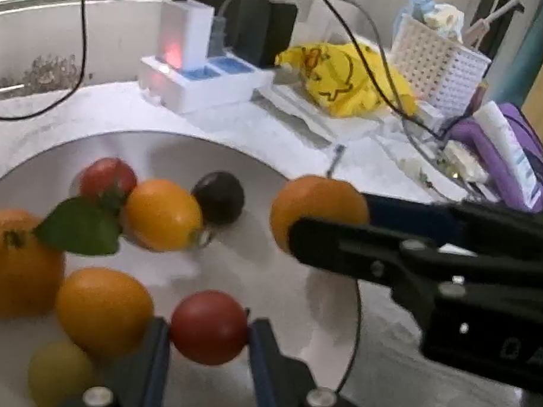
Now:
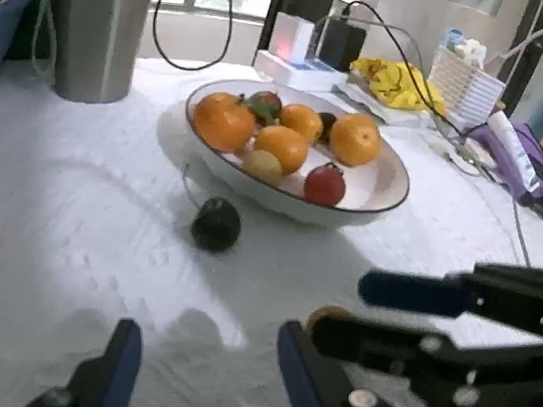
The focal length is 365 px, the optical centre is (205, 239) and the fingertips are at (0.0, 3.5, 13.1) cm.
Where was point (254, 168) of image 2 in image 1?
[34, 382]
